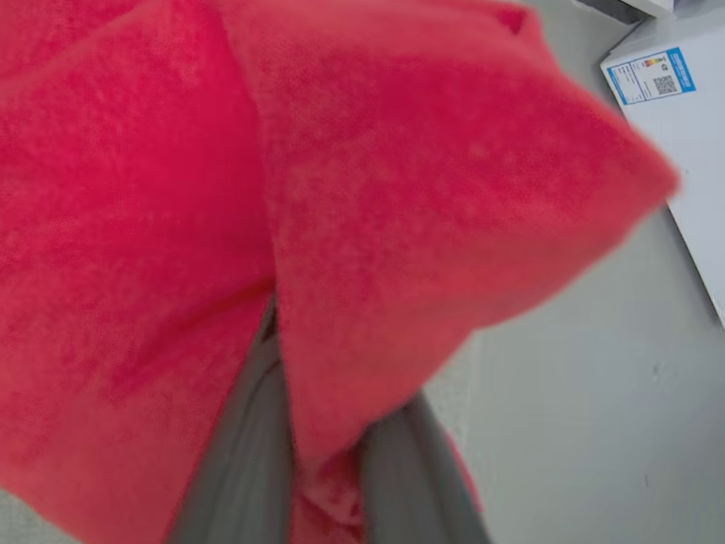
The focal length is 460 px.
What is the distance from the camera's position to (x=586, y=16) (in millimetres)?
666

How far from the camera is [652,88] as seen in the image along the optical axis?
65.6 centimetres

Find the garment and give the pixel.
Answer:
(94, 193)

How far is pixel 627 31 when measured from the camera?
0.69 m

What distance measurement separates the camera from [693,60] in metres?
0.59

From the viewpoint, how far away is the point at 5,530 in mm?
159

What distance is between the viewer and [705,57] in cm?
57.9
